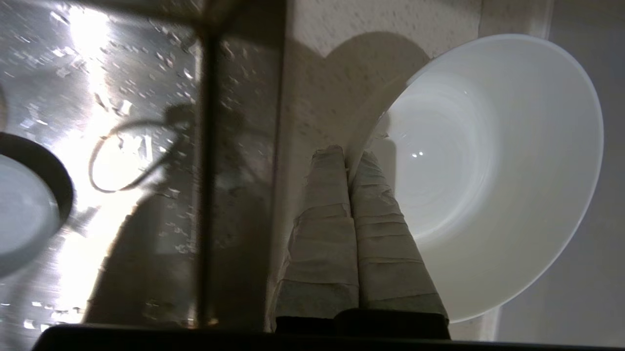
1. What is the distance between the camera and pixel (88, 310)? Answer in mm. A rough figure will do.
366
